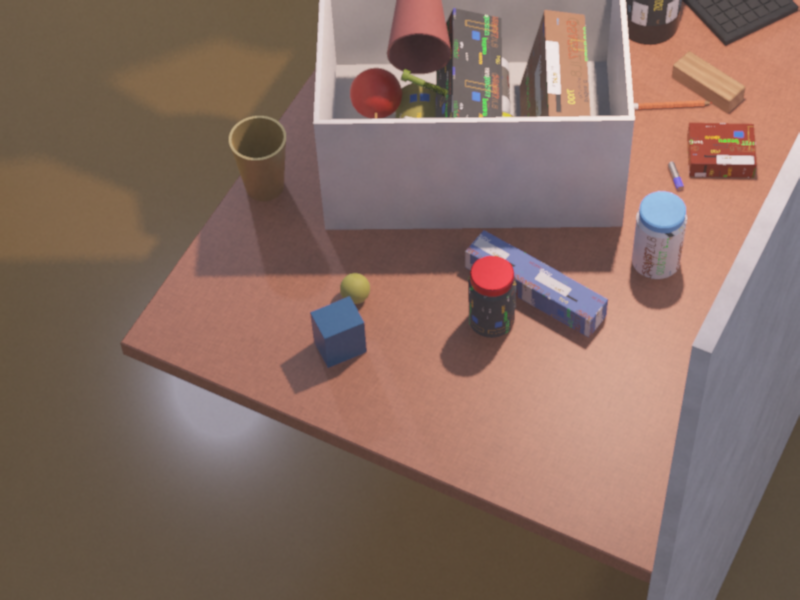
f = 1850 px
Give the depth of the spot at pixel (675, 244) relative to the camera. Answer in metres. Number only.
2.37
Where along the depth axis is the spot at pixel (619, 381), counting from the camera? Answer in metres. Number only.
2.34
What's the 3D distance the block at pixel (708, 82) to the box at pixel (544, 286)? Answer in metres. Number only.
0.43
